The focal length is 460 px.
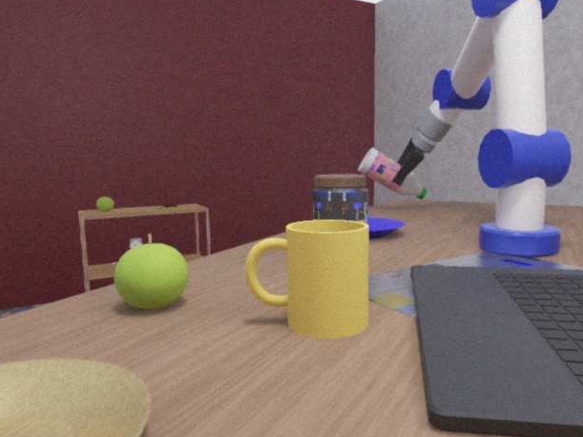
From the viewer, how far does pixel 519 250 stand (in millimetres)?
626

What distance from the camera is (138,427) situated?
8.77 inches

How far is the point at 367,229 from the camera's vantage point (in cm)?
37.9

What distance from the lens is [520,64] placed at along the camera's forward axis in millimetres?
630

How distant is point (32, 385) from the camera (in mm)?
286

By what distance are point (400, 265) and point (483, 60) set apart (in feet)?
1.49

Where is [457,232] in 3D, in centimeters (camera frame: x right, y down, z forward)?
(31.3, 2.7, 83.9)

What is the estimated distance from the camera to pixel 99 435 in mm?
238

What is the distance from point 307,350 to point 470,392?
0.13 m

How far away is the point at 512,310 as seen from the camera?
0.38m

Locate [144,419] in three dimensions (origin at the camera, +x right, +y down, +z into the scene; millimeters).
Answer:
(-71, 98, 229)

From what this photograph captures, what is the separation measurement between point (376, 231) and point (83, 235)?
163.2 cm

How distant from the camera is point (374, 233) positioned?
0.77 metres

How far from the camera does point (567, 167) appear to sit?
24.74 inches

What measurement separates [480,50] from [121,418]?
0.79m

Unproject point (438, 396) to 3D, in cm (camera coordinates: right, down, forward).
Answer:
(8.3, 10.0, 25.2)
